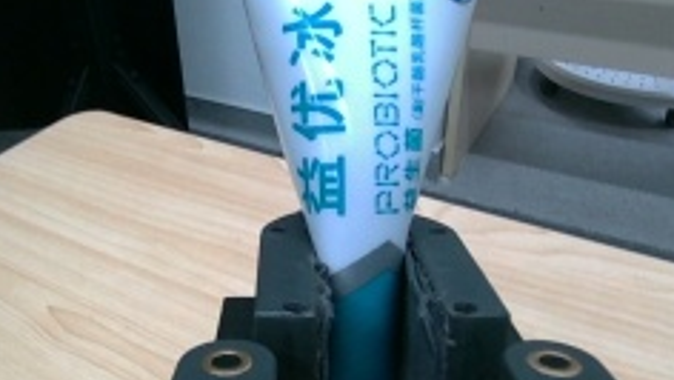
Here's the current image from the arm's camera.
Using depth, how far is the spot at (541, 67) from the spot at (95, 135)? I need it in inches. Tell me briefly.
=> Close to 62.4 inches.
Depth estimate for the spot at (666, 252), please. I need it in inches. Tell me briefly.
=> About 49.9 inches from the camera.
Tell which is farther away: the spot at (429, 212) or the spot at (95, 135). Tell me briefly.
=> the spot at (95, 135)
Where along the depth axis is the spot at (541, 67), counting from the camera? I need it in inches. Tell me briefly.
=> Maybe 71.8 inches.
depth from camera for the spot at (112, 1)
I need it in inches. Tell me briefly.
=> Depth: 52.0 inches.
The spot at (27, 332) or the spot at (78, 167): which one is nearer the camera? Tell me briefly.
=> That's the spot at (27, 332).
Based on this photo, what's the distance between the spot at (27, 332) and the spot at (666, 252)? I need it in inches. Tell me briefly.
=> approx 49.8 inches
